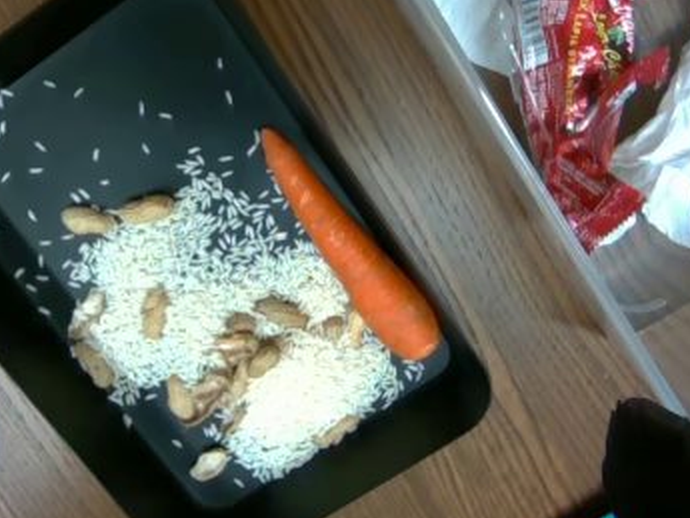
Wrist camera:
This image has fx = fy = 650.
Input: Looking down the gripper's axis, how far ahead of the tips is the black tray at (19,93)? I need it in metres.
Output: 0.236
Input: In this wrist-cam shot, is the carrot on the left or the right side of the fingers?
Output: right
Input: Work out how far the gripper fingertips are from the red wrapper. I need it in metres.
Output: 0.252
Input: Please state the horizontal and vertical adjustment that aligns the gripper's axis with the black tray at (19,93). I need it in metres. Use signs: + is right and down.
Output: (-0.138, 0.023)
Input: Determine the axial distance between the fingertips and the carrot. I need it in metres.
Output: 0.199
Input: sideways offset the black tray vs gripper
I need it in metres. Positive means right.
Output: -0.138
